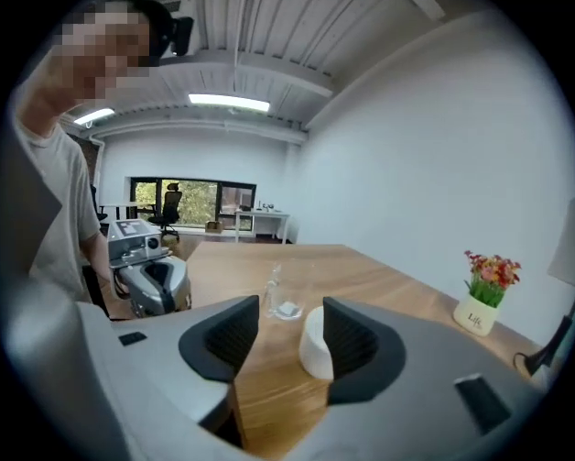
foreground pick, the point at (187, 188) vs the point at (334, 136) = The point at (334, 136)
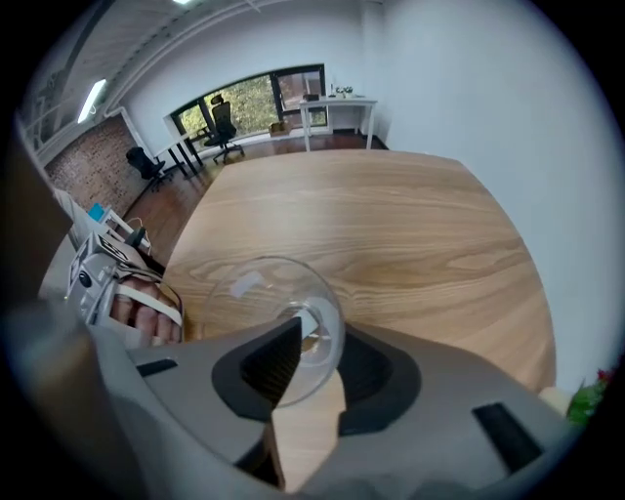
foreground pick, the point at (431, 147) vs the point at (239, 166) = The point at (239, 166)
